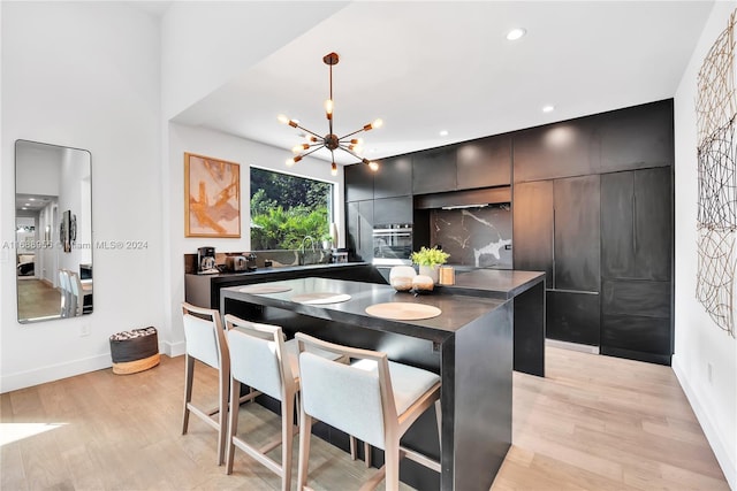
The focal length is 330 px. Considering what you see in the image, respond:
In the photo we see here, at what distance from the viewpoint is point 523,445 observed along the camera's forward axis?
6.43ft

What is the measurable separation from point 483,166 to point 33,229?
4.70m

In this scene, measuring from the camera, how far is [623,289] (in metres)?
3.35

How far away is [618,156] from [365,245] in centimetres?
352

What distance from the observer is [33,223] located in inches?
112

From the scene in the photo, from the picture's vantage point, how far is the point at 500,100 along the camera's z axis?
10.3ft

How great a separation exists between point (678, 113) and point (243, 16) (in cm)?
380

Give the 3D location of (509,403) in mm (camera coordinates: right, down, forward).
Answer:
(826, 924, 1916)

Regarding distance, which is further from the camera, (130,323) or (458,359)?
(130,323)

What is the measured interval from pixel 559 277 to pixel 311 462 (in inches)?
126

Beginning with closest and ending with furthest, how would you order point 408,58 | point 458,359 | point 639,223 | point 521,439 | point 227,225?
1. point 458,359
2. point 521,439
3. point 408,58
4. point 639,223
5. point 227,225

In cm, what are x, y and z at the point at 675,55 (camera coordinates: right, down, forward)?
(223, -138, 238)

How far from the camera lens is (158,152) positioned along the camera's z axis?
367 centimetres

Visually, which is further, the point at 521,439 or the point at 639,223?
the point at 639,223

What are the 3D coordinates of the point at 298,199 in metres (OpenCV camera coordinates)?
(-1.12, -0.74, 5.25)

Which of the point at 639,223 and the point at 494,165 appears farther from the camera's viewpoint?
the point at 494,165

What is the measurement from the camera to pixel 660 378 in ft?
9.41

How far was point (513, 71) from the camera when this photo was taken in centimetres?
261

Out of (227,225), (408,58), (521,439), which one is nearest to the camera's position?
(521,439)

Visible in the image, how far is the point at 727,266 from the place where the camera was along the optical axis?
68.0 inches

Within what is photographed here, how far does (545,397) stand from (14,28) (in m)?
5.35

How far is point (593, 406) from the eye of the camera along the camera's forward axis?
241 centimetres

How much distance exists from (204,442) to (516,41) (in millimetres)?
3287
